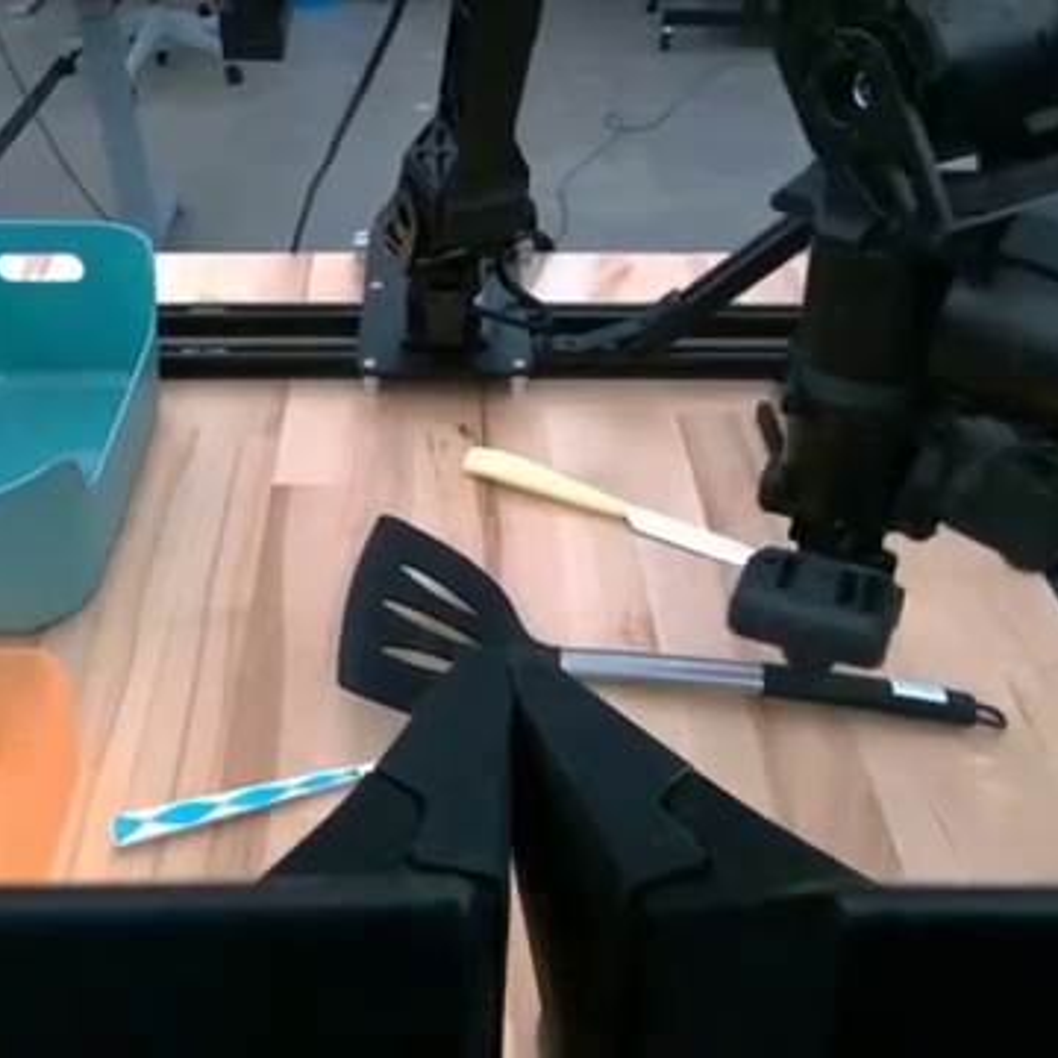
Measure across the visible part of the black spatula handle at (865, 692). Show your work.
True size ≈ 12.6 cm
Edge pixels: (764, 676), (1002, 714)
Size in the image = √((1002 - 764)² + (714 - 676)²) = 241 px
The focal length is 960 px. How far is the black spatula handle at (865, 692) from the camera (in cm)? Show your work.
Distance = focal length · true size / size in the image = 960 · 12.6 / 241 = 50.2 cm
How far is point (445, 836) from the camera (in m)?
0.07
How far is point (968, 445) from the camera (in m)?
0.34
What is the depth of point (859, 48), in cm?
28.6
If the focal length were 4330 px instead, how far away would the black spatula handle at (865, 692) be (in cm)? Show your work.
Distance = focal length · true size / size in the image = 4330 · 12.6 / 241 = 226.4 cm
